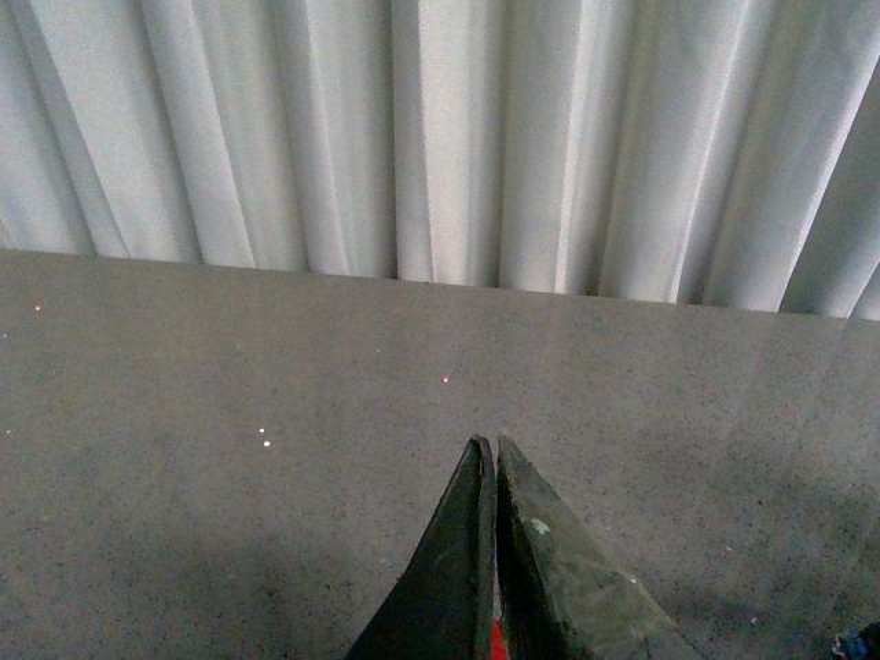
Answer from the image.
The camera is 31.3 cm above the table.
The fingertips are 24.3 cm off the table.
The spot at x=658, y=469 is 0.0 cm above the table.
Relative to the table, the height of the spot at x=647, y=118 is 22.1 cm.
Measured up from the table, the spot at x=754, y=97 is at 24.3 cm.
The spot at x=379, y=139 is 18.7 cm above the table.
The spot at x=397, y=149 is 17.9 cm above the table.
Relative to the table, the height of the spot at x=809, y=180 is 17.0 cm.
